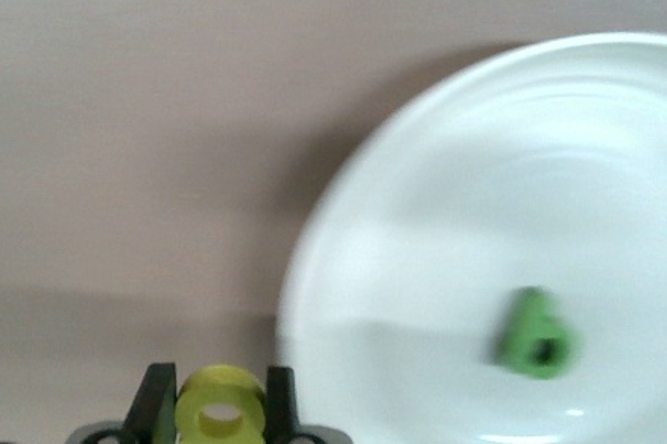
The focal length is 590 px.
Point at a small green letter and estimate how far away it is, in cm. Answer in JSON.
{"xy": [534, 335], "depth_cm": 20.9}
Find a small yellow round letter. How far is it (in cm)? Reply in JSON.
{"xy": [222, 412], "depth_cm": 16.5}
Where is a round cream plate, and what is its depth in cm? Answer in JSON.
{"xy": [622, 157], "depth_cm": 20.2}
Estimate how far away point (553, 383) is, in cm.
22.4
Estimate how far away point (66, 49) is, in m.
0.196
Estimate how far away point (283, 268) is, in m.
0.215
